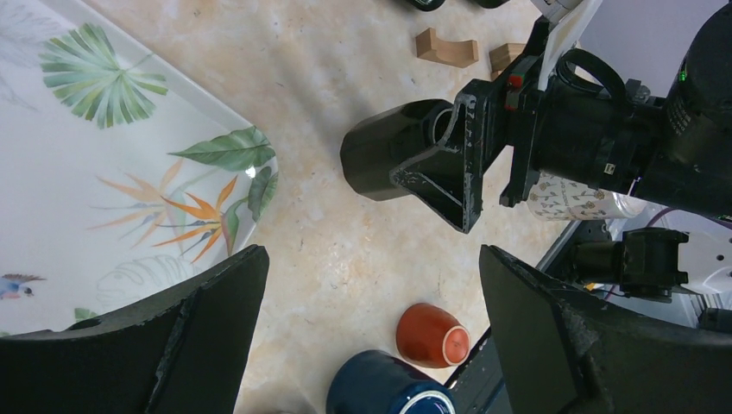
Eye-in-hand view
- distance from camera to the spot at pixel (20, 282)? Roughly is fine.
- 23 cm
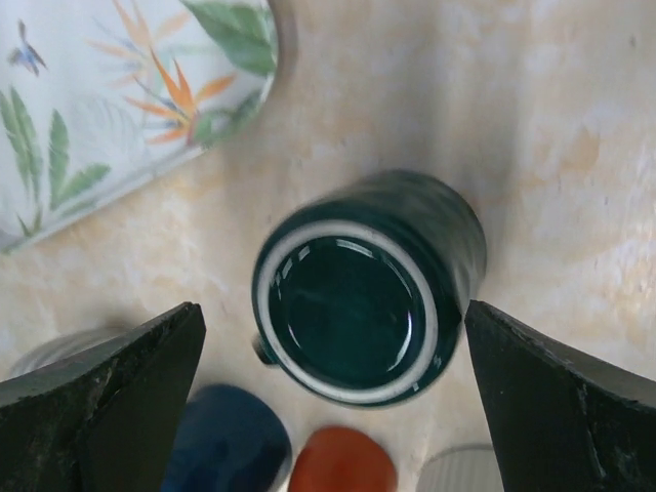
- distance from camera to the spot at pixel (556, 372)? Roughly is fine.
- 9 cm
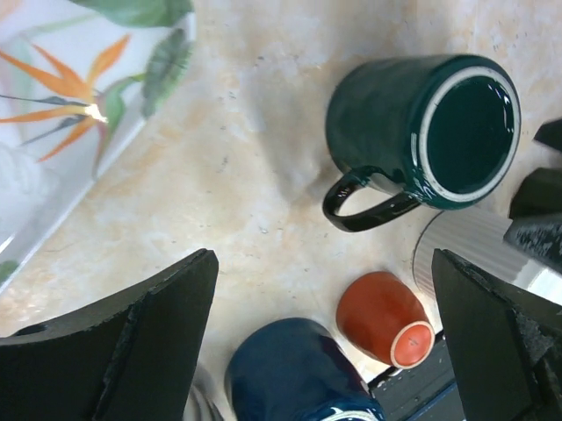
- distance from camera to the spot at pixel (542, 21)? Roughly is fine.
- 29 cm
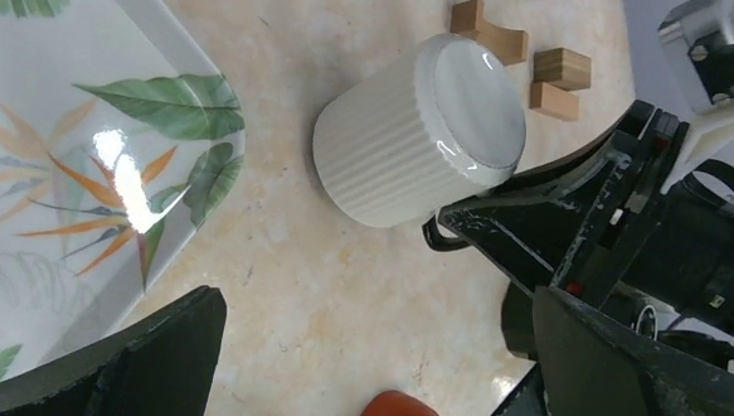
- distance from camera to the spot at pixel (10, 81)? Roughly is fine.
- 23 cm
